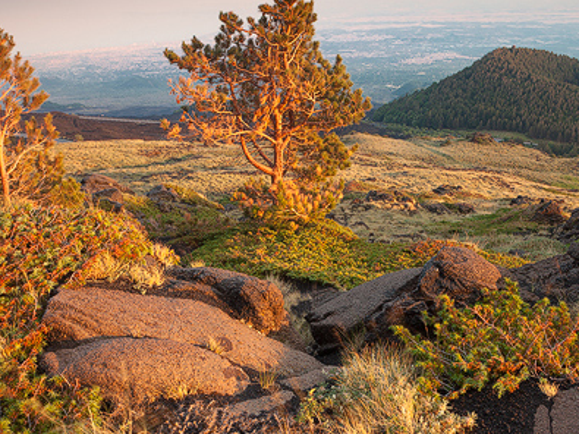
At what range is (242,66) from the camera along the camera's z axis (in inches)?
849

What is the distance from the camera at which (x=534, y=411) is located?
4729mm

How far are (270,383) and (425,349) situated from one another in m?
1.79

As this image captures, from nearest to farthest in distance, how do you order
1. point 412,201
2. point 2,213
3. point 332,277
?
1. point 2,213
2. point 332,277
3. point 412,201

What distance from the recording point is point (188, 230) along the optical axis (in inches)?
880

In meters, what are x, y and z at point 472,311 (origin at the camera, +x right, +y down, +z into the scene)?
(2.38, 1.22, 6.15)

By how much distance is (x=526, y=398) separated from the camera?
494 centimetres

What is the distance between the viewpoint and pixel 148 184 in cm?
4568

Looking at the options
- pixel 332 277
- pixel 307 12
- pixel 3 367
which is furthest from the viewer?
pixel 307 12

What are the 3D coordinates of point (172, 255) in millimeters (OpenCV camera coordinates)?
(-1931, 705, 9706)

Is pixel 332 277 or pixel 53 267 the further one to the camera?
pixel 332 277

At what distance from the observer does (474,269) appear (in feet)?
25.0

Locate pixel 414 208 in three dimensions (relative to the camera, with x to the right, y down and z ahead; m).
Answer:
(9.74, -0.59, 37.45)

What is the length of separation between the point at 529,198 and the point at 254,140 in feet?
99.8

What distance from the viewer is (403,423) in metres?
4.66

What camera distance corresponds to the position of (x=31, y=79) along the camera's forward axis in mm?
21981

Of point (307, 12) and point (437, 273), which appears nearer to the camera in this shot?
point (437, 273)

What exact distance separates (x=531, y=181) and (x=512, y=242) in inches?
1680

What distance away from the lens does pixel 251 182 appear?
22805mm

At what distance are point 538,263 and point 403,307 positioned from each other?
390 cm

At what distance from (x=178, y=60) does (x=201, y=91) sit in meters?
1.35

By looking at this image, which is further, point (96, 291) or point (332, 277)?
point (332, 277)

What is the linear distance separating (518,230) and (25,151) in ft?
78.5
